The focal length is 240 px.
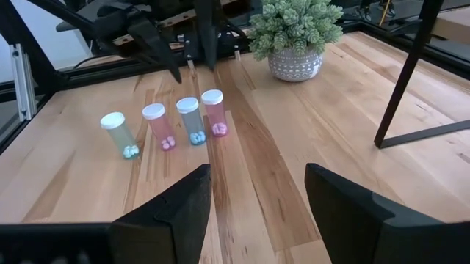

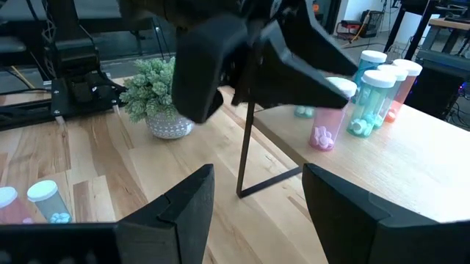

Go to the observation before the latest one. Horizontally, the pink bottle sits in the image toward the left.
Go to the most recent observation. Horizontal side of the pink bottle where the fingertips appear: left
